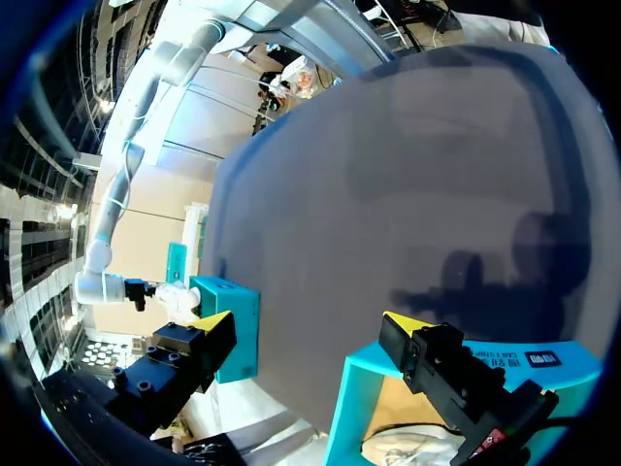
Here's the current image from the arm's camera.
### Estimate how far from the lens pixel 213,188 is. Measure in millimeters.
1106 mm

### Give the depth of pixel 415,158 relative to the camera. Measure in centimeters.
32 cm

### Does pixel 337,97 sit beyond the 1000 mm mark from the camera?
No

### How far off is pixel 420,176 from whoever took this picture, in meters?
0.31 m

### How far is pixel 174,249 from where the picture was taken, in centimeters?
156 cm

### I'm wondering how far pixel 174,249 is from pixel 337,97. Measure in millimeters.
1753 mm

